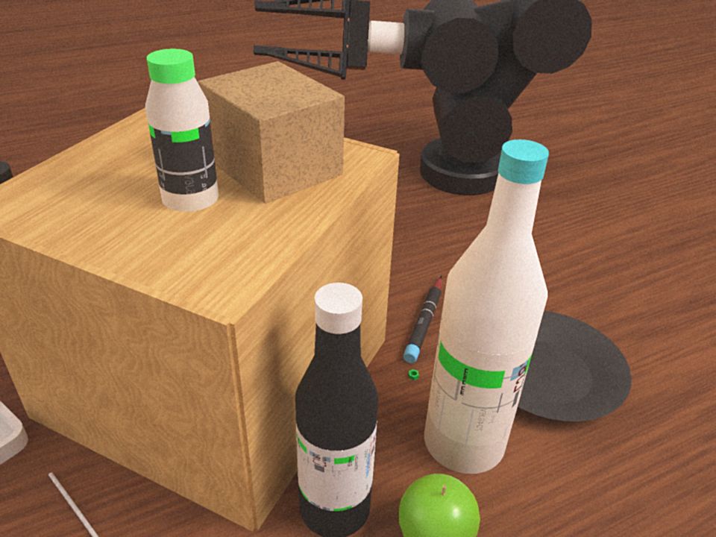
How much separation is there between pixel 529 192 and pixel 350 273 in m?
0.179

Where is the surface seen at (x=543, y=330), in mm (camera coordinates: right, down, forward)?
(205, 68, 716)

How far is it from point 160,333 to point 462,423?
260 millimetres

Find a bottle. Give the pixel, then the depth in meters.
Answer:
[336, 419], 0.439 meters

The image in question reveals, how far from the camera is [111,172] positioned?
20.83 inches

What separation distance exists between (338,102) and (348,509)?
314mm

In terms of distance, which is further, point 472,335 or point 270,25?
point 270,25

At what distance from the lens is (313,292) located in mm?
488

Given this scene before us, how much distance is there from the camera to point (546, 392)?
652mm

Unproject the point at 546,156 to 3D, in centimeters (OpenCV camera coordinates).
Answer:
(12.2, -7.3, 41.9)

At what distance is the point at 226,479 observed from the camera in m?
0.499

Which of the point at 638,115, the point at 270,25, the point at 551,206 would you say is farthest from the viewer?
the point at 270,25

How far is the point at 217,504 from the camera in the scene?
53.0 centimetres

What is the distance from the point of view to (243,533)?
0.527 metres

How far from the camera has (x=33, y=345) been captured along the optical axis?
20.59 inches

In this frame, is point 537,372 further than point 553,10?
No

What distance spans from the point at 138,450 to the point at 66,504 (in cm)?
7.6

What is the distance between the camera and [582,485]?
57.3 centimetres
